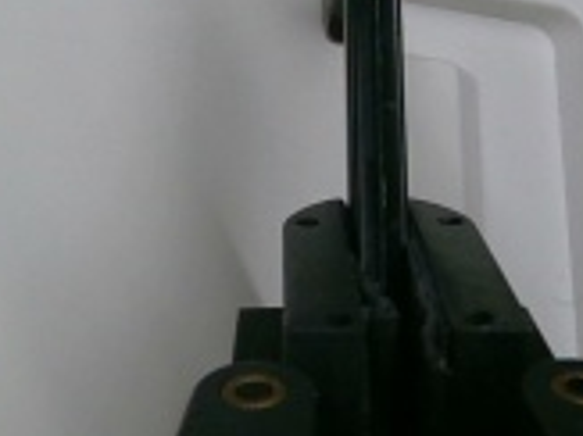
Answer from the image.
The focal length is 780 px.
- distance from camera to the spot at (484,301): 8.2 cm
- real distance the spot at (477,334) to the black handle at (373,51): 4.5 cm
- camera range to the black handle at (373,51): 10.5 cm
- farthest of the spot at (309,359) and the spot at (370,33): The spot at (370,33)
